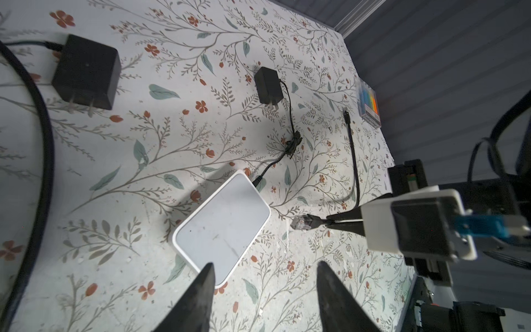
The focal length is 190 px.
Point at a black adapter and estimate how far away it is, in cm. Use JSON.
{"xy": [89, 67], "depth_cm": 15.9}
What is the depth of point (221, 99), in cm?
26.8
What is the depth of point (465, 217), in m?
0.10
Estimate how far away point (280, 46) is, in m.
0.40
